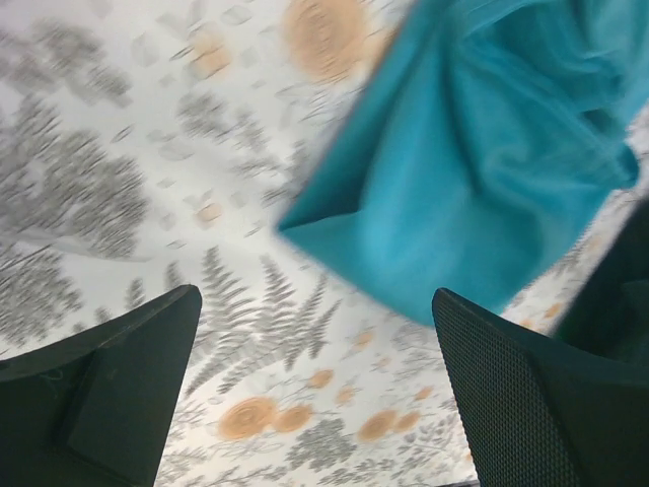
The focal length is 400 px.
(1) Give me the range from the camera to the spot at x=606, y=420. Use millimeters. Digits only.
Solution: 59
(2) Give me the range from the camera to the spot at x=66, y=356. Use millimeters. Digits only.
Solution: 80
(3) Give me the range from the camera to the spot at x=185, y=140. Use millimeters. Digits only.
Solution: 162
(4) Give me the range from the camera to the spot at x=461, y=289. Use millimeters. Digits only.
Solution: 273
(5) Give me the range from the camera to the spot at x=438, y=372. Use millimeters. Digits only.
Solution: 367
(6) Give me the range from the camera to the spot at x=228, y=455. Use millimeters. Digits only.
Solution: 281
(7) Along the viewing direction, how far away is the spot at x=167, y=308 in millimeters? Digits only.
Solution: 120
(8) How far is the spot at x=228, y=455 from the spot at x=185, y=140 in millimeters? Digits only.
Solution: 225
